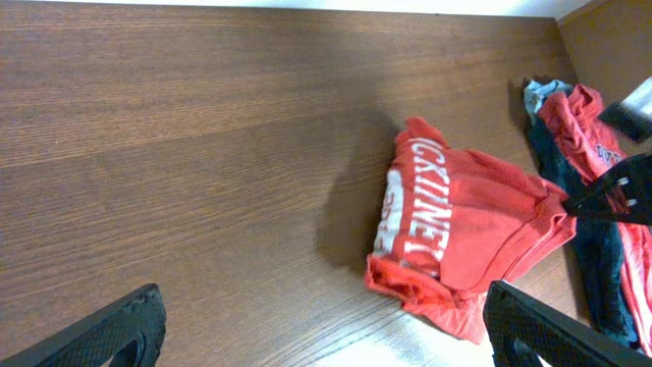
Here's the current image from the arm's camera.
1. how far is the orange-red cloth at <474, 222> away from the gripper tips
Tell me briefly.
Roughly 337 millimetres.
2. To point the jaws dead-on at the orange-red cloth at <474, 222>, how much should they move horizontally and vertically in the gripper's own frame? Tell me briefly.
Move the gripper 172 millimetres right and 137 millimetres down.
